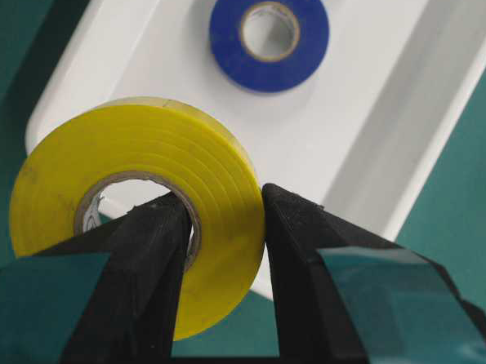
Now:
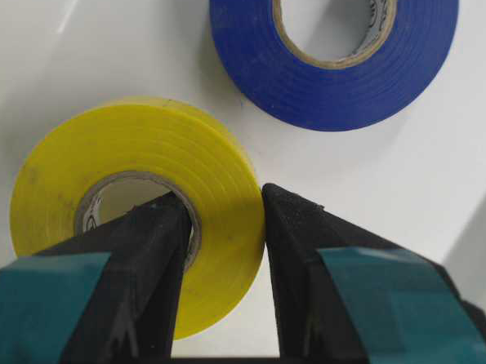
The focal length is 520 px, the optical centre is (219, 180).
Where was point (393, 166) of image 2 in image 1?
[308, 116]
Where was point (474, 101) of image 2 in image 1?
[349, 81]
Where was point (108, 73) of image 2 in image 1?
[157, 69]
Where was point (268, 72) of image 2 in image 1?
[238, 63]
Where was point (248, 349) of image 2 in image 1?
hidden
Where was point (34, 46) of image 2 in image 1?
[121, 55]
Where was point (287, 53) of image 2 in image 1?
[247, 54]
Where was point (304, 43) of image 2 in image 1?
[257, 51]
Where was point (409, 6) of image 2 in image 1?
[306, 31]
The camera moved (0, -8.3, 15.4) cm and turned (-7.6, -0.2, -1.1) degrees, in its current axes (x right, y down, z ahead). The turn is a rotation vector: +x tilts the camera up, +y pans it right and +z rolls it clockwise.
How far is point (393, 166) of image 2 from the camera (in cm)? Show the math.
Match in image 1: (308, 116)
Lens distortion: small
With the camera's turn undone = (308, 116) rotated by (7.6, 0.2, 1.1) degrees = (314, 46)
Disparity in y = 46 - 166 = -120 px
Pixels from centre = 46 - 180 = -134 px
Depth = (focal length · move down - pixels from centre · move ahead) / disparity = (520 · (-8.3) - (-134) · 15.4) / (-120) = (-4316 - (-2063.6)) / (-120) = -2252.4 / (-120) = 18.8 cm
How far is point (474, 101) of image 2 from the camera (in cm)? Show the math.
Match in image 1: (349, 81)
Lens distortion: small
With the camera's turn undone = (349, 81) rotated by (7.6, 0.2, 1.1) degrees = (358, 10)
Disparity in x = 358 - 474 = -116 px
Pixels from centre = 358 - 219 = 139 px
Depth = (focal length · move right - pixels from centre · move ahead) / disparity = (520 · 0 - 139 · 15.4) / (-116) = (0 - 2140.6) / (-116) = -2140.6 / (-116) = 18.5 cm
